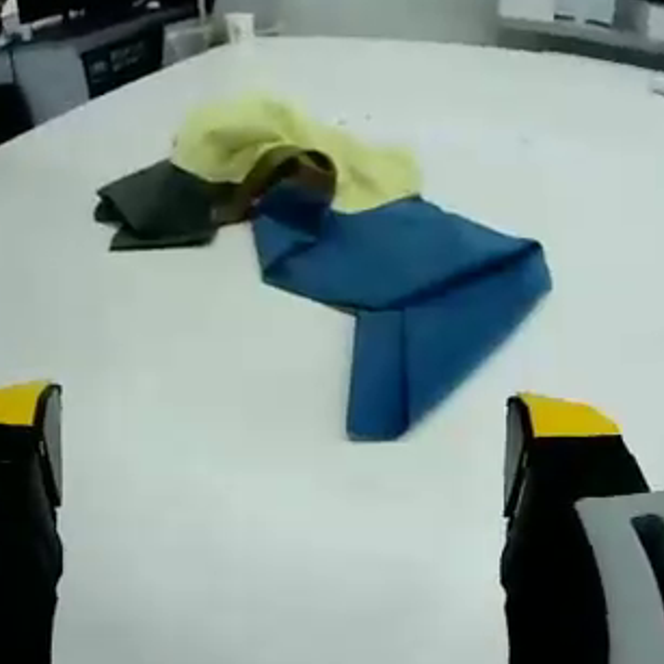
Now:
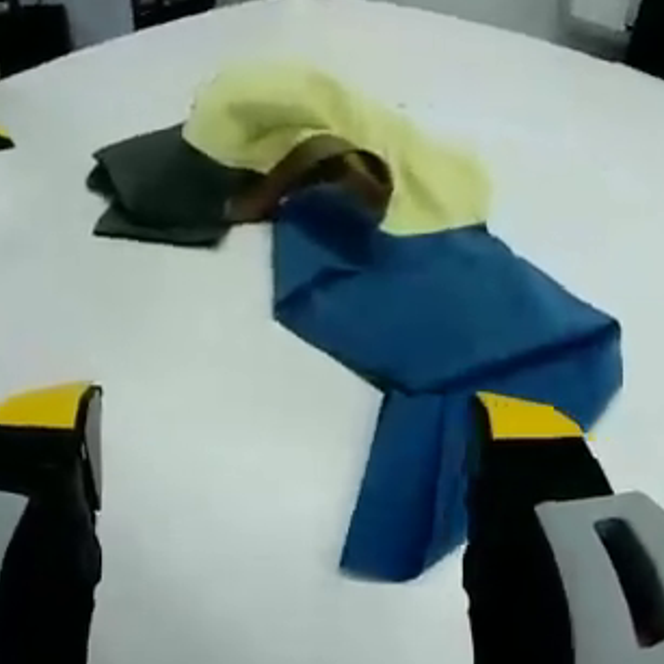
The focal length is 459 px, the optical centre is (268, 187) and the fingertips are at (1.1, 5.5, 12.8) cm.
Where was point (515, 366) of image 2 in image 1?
[454, 284]
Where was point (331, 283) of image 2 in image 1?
[301, 252]
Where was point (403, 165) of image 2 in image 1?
[346, 163]
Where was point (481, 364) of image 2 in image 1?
[427, 286]
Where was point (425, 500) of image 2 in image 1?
[399, 377]
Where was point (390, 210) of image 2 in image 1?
[338, 194]
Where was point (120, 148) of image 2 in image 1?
[120, 183]
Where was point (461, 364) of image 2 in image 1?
[411, 287]
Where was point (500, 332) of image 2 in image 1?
[439, 263]
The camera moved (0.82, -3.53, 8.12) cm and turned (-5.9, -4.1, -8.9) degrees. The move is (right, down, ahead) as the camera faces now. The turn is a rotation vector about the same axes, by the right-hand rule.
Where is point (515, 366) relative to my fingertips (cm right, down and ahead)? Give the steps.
Match in image 1: (454, 284)
Lens distortion: too large to triangulate
Depth ≈ 19.2 cm
Right of the camera ≈ 12.3 cm
Down from the camera ≈ 9.0 cm
Offset = (right, down, depth) - fingertips = (12.3, 9.0, 19.2) - (1.1, 5.5, 12.8) = (11.2, 3.5, 6.4) cm
If I closed now, would that point be between the fingertips? no
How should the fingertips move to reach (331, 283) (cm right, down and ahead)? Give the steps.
Match in image 1: (301, 252)
Lens distortion: small
With the camera's turn undone = (301, 252) rotated by (5.9, 4.1, 8.9) degrees = (327, 212)
Disparity in y = 212 - 283 = -71 px
Pixels from centre = 212 - 187 = 25 px
Depth = (focal length × move down - pixels from centre × move ahead) / disparity = (459 × (-3.53) - 25 × 8.12) / (-71) = (-1620.27 - 203) / (-71) = -1823.27 / (-71) = 25.7 cm
Right of the camera ≈ 3.6 cm
Down from the camera ≈ 5.5 cm
Offset = (right, down, depth) - fingertips = (3.6, 5.5, 25.7) - (1.1, 5.5, 12.8) = (2.5, 0.0, 12.9) cm
If I closed now, would that point be between the fingertips? no
